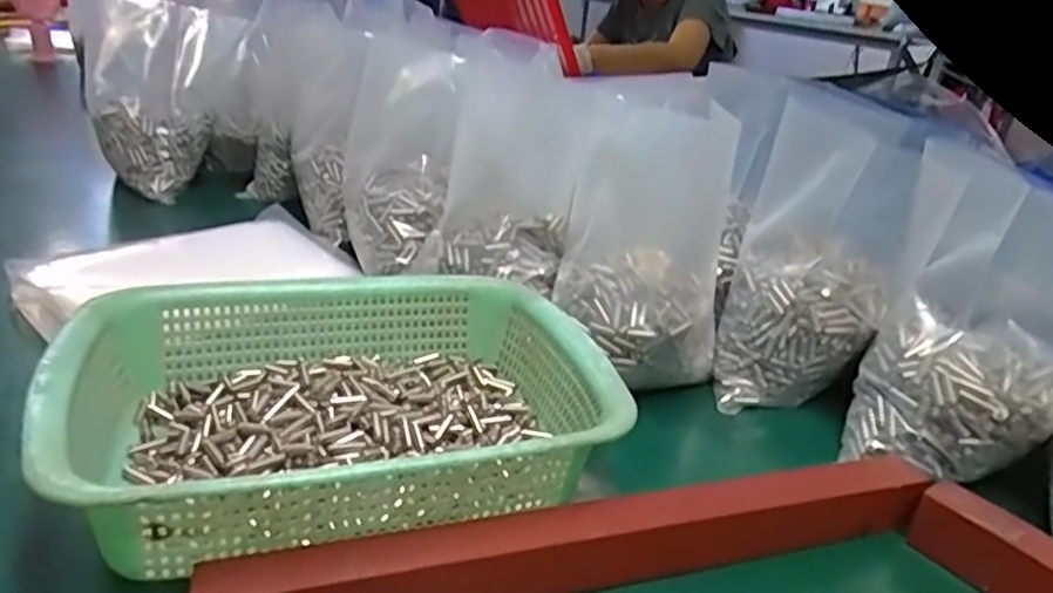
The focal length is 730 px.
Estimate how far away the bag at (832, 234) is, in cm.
53.8
